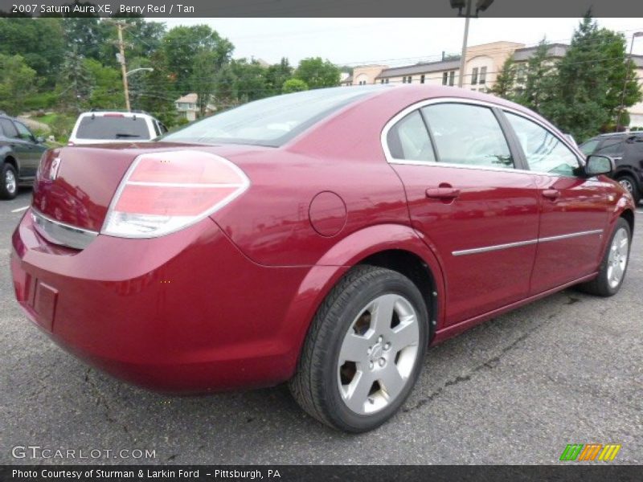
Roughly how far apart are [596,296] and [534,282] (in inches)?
58.7

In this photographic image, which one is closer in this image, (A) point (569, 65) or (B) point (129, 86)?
(A) point (569, 65)

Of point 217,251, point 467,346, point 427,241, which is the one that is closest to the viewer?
point 217,251

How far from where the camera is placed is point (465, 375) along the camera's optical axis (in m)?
2.54

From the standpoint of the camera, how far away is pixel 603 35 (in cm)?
3494

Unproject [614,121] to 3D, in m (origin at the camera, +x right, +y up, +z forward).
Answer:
(26.60, 10.84, 42.06)

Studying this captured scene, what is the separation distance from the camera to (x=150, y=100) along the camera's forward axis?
56219 millimetres

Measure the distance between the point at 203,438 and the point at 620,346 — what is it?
2633mm

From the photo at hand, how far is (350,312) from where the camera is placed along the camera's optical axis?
181cm

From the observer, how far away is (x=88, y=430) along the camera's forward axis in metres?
1.97

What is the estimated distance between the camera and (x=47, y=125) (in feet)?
167

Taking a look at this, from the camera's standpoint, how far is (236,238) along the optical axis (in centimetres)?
153

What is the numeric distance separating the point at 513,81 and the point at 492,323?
4676 cm

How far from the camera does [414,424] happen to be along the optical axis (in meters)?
2.09

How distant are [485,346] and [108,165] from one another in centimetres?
240

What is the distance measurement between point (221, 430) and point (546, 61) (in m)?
43.4

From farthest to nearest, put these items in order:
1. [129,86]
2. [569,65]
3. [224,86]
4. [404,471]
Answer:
[224,86]
[129,86]
[569,65]
[404,471]

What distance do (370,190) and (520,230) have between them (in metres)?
1.20

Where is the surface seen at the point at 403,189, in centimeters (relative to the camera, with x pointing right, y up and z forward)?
(36, 22, 202)

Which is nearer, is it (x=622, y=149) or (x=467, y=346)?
(x=467, y=346)

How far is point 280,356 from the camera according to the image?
1717mm

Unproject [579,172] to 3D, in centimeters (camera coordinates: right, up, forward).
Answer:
(183, 49, 328)

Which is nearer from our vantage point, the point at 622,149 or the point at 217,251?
the point at 217,251
